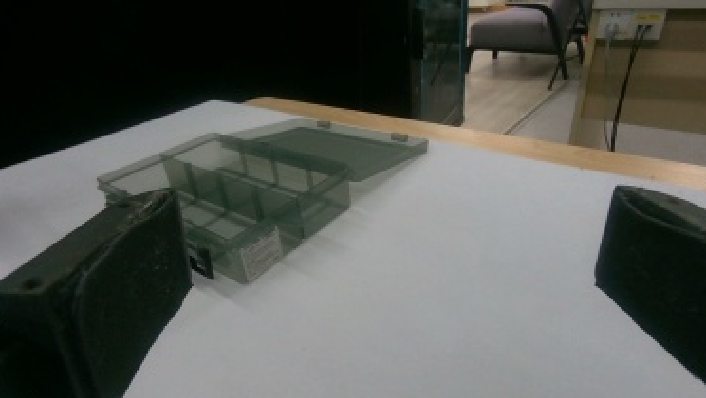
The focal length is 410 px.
The spot at (260, 122) sits 25in from the camera.
With the spot at (477, 143) set to zero depth, the spot at (511, 107) sits at 83in.
In the real scene, the spot at (689, 29) and the spot at (598, 182) are separated by 45in, point to point.
Of the spot at (610, 317) and the spot at (568, 235), the one farther from the camera is the spot at (568, 235).
Of the spot at (598, 182) and the spot at (689, 29), the one farther from the camera is the spot at (689, 29).
